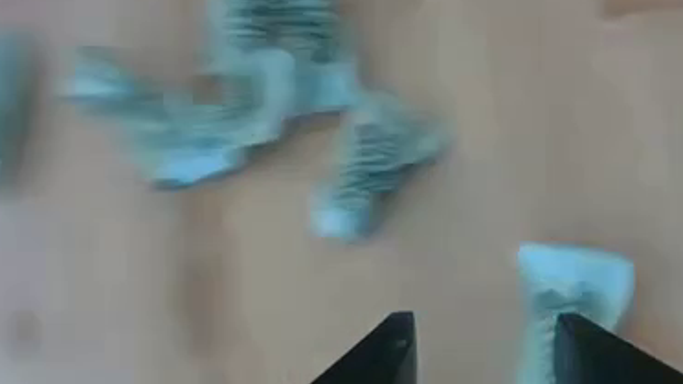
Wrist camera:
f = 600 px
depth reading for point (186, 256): 0.208 m
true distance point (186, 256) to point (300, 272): 0.041 m
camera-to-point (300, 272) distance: 0.194 m
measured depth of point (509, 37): 0.187 m
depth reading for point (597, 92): 0.175 m
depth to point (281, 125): 0.189 m
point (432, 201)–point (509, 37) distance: 0.058 m
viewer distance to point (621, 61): 0.175 m
